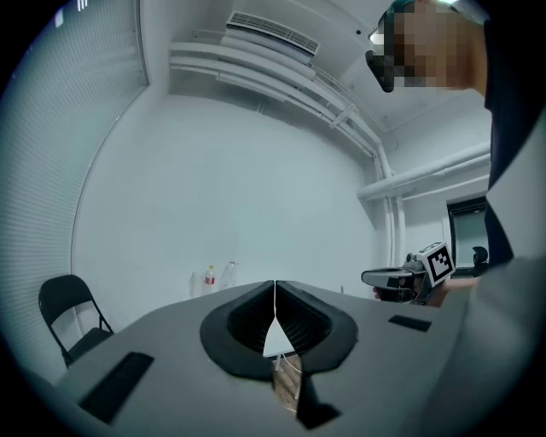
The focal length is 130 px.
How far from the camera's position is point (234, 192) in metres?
1.02

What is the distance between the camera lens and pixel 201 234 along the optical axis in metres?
0.87

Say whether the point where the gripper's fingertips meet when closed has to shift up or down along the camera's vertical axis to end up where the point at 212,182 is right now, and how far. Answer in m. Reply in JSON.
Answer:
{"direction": "up", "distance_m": 0.342}

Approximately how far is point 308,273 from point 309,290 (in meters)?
1.24

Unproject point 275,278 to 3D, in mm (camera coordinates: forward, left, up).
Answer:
(1038, -19, -519)

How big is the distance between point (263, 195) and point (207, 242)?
1.953ft

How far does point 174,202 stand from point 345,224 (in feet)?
5.83

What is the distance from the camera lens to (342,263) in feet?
4.53

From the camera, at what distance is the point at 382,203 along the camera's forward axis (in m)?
1.73

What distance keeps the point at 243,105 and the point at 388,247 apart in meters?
2.56

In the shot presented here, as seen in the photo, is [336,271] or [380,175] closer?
[336,271]

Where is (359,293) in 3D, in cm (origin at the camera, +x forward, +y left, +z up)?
(145.6, -120.1, -105.5)

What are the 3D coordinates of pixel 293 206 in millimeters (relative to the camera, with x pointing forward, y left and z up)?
(1220, -185, 106)

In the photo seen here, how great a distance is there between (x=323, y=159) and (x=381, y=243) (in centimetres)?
158.7

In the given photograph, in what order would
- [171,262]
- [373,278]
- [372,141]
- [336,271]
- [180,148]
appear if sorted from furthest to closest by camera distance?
1. [372,141]
2. [336,271]
3. [180,148]
4. [171,262]
5. [373,278]

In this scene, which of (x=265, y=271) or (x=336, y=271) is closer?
(x=265, y=271)

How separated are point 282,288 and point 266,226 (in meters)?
0.99

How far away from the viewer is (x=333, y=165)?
1.60m

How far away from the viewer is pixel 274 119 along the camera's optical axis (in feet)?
4.37

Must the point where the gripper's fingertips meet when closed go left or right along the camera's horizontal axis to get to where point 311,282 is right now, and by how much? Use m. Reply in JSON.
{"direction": "right", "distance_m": 0.370}

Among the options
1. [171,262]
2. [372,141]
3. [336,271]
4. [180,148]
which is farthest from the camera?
[372,141]

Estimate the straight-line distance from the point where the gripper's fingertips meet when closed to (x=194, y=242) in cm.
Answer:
94.2

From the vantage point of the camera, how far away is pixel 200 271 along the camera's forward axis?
2.554ft

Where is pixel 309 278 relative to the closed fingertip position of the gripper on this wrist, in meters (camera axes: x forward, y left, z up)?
(1.057, -0.339, -0.541)

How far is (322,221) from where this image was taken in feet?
4.42

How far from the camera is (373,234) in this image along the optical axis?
5.779 ft

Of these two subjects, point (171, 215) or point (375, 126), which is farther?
point (375, 126)
